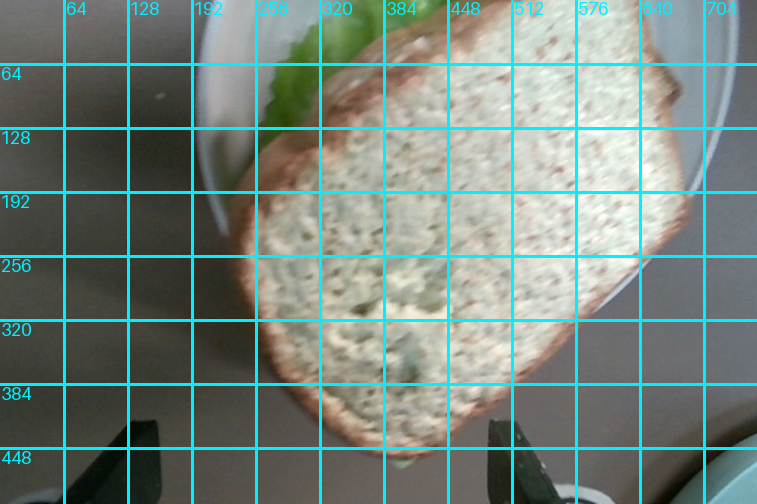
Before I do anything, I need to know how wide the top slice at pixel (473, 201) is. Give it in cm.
around 13 centimeters
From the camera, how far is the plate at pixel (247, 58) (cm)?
around 17 centimeters
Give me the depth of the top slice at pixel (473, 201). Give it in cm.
around 14 centimeters
